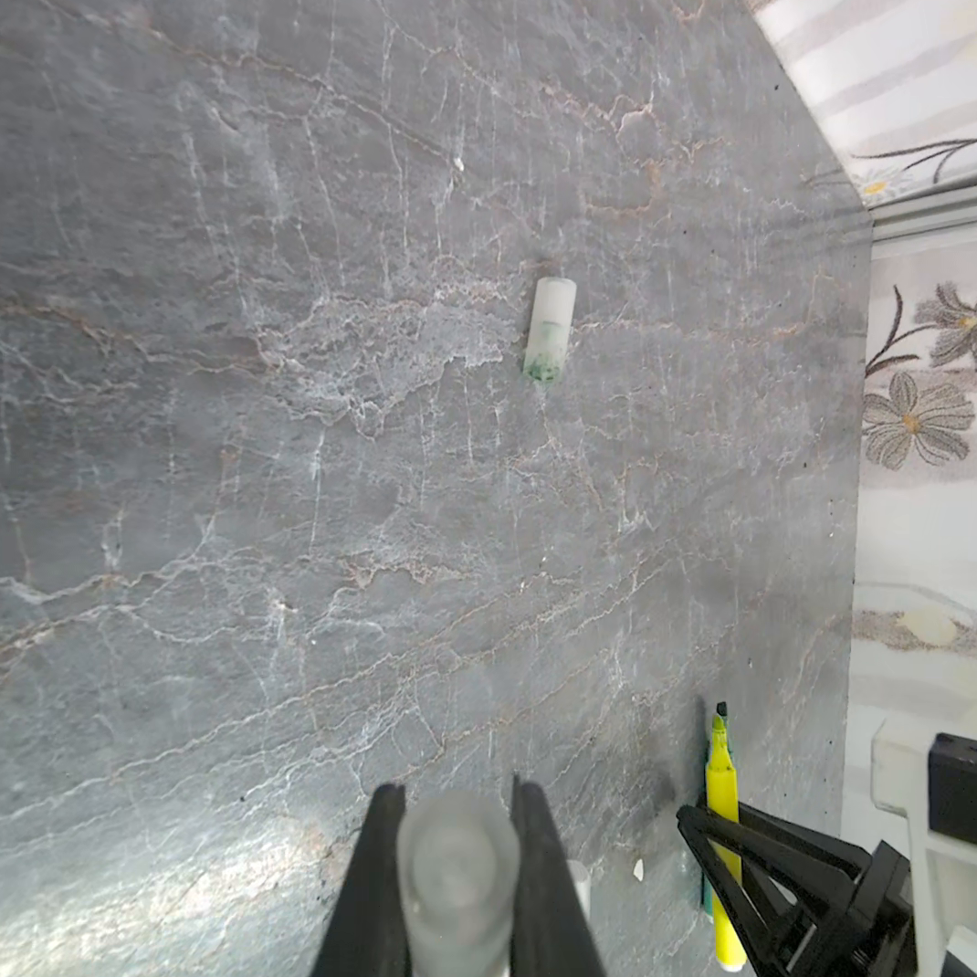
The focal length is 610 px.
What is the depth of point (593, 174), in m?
0.268
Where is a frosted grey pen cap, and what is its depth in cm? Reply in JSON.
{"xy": [456, 845], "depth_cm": 7.8}
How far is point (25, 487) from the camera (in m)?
0.125
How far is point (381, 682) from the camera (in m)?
0.193
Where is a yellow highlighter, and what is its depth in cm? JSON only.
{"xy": [719, 772], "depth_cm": 35.5}
